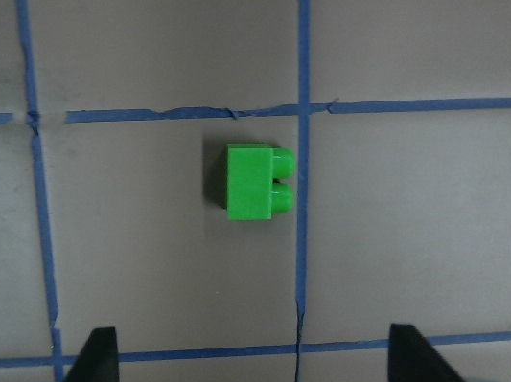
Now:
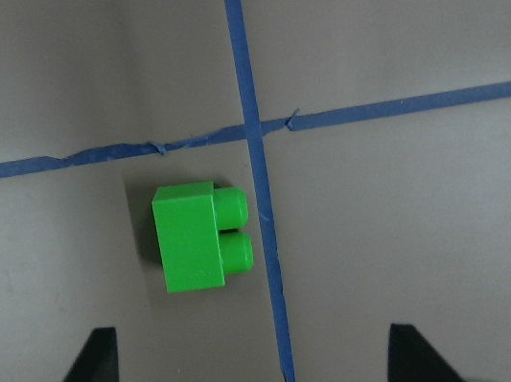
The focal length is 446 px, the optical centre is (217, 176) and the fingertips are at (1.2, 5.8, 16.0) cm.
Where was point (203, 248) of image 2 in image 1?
[260, 189]
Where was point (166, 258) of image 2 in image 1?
[231, 192]
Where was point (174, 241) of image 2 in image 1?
[239, 180]
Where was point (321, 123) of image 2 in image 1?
[353, 110]
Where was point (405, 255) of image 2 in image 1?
[399, 217]
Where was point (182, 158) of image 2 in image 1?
[249, 123]
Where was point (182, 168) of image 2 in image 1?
[247, 131]
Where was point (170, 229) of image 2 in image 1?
[238, 170]
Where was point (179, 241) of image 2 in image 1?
[243, 181]
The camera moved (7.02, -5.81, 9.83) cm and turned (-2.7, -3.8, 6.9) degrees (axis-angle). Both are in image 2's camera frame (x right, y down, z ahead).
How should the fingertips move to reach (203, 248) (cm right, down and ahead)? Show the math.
In image 1: (260, 189)
Lens distortion: small
With the camera's turn undone = (260, 189) rotated by (2.7, 3.8, -6.9) degrees = (290, 161)
Disparity in x = 290 - 203 = 87 px
Pixels from centre = 290 - 217 = 73 px
Depth = (focal length * move right - pixels from centre * move ahead) / disparity = (446 * 7.02 - 73 * 9.83) / 87 = (3130.92 - 717.59) / 87 = 2413.33 / 87 = 27.7 cm
Right of the camera = (x - centre x) * depth / focal length = (203 - 217) * 27.7 / 446 = -0.9 cm
Down from the camera = (y - centre y) * depth / focal length = (248 - 176) * 27.7 / 446 = 4.5 cm
From the fingertips = (right, down, depth) - fingertips = (-0.9, 4.5, 27.7) - (1.2, 5.8, 16.0) = (-2.1, -1.3, 11.7) cm
Would closing now pinch that exact spot? no
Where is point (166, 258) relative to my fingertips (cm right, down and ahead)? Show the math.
In image 1: (231, 192)
Lens distortion: small
With the camera's turn undone = (231, 192) rotated by (2.7, 3.8, -6.9) degrees = (261, 167)
Disparity in x = 261 - 166 = 95 px
Pixels from centre = 261 - 217 = 44 px
Depth = (focal length * move right - pixels from centre * move ahead) / disparity = (446 * 7.02 - 44 * 9.83) / 95 = (3130.92 - 432.52) / 95 = 2698.4 / 95 = 28.4 cm
Right of the camera = (x - centre x) * depth / focal length = (166 - 217) * 28.4 / 446 = -3.2 cm
Down from the camera = (y - centre y) * depth / focal length = (258 - 176) * 28.4 / 446 = 5.2 cm
From the fingertips = (right, down, depth) - fingertips = (-3.2, 5.2, 28.4) - (1.2, 5.8, 16.0) = (-4.4, -0.6, 12.4) cm
Would closing now pinch that exact spot? no
